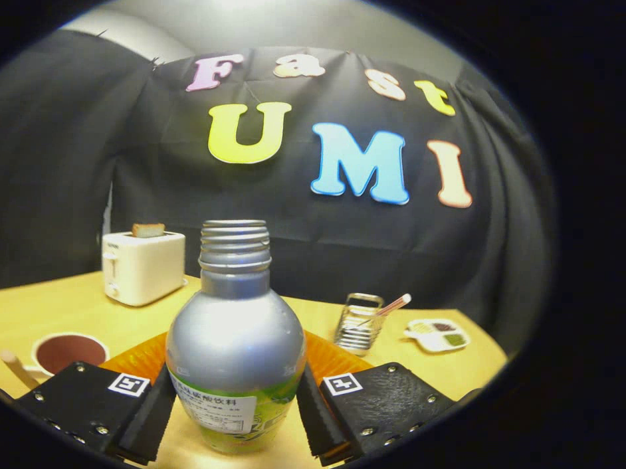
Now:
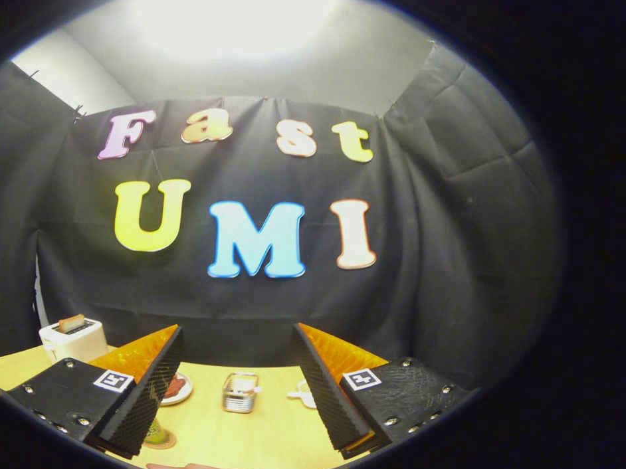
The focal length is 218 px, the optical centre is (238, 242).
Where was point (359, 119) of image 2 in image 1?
[435, 82]
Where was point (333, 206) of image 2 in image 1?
[430, 144]
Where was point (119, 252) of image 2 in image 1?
[210, 169]
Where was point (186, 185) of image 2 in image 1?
[287, 106]
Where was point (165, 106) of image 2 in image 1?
[251, 52]
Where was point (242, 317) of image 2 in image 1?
[344, 243]
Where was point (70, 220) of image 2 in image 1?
[154, 144]
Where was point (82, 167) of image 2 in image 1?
[168, 99]
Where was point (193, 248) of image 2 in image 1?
[292, 166]
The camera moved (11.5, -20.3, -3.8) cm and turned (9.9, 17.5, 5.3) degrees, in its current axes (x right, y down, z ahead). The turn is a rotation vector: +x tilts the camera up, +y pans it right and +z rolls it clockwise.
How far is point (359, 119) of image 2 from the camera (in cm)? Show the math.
In image 1: (435, 82)
Lens distortion: too large to triangulate
Depth by eye ≈ 82.5 cm
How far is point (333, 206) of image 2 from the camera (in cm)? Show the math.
In image 1: (430, 144)
Lens distortion: too large to triangulate
Depth by eye ≈ 74.6 cm
